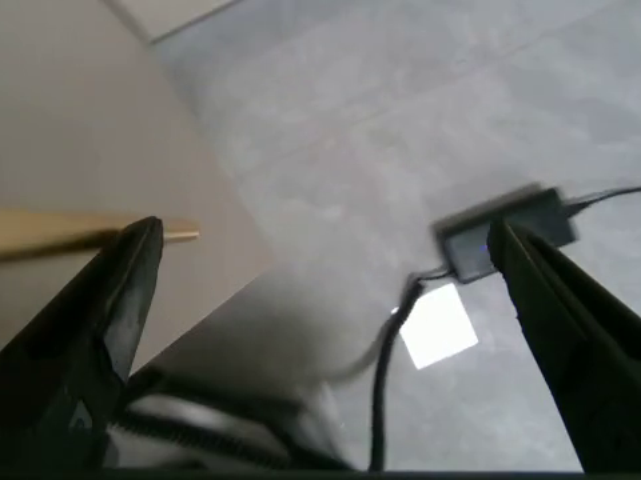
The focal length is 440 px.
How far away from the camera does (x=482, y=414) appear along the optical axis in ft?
2.62

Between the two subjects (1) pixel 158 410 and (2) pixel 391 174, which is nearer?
(1) pixel 158 410

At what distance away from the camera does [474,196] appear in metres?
0.77

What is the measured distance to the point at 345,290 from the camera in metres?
0.77

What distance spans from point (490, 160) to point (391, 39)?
0.27 m

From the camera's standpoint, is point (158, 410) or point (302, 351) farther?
point (302, 351)

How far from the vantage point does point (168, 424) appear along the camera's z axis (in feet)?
1.72

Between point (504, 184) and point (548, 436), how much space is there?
46.2 centimetres

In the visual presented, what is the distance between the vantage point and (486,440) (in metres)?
0.80

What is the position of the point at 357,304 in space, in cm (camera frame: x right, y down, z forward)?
(6.3, 11.3, 77.1)

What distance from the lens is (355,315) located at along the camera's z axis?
77.3cm

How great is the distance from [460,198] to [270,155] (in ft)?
1.10

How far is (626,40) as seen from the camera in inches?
30.31

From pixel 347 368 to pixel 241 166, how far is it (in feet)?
1.32

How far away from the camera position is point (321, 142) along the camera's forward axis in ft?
2.44

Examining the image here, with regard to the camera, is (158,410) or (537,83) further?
(537,83)

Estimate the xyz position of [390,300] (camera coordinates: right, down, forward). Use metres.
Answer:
(0.122, 0.106, 0.774)
